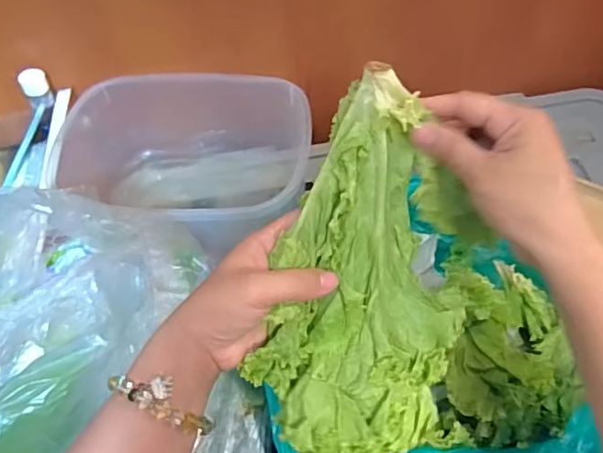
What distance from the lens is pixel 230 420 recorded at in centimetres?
56.7

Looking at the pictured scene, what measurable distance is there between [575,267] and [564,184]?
4.6 centimetres

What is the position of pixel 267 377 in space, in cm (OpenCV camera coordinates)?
(-2.3, 10.5, 38.8)

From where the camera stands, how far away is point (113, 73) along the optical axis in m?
0.85

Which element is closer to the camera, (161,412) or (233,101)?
(161,412)

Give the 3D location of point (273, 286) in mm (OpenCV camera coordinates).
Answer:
(-17, 38, 350)

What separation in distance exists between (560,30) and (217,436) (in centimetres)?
78.0

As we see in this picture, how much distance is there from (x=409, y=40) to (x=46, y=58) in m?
0.53

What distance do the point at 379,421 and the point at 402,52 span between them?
64.7cm

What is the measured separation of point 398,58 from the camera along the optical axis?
0.87 meters

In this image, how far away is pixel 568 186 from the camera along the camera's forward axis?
303mm

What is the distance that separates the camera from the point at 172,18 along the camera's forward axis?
78.2cm

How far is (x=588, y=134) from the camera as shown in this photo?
88.3 centimetres

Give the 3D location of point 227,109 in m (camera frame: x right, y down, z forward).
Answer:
(-0.121, -0.191, 0.931)

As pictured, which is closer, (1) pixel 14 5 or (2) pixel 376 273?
(2) pixel 376 273

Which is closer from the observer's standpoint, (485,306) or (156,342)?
(156,342)

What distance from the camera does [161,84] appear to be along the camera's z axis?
88.6 centimetres

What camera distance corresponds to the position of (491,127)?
335mm

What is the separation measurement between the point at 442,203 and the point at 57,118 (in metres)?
0.65

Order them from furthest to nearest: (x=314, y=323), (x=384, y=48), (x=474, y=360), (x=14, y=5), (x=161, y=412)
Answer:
(x=384, y=48), (x=14, y=5), (x=474, y=360), (x=314, y=323), (x=161, y=412)

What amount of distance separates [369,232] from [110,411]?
19.2cm

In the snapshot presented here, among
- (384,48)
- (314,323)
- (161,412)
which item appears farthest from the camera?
(384,48)

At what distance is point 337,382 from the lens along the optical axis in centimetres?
37.7
